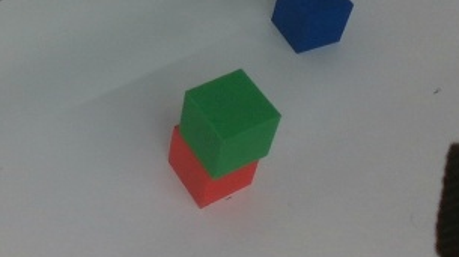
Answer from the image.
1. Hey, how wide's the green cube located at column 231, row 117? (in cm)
My estimate is 6.7 centimeters.
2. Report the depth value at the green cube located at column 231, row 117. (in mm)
It's roughly 471 millimeters from the lens.
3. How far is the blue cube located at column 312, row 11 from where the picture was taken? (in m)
Roughly 0.626 meters.
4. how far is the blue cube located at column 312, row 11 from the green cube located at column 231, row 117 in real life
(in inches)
Around 7.8 inches.
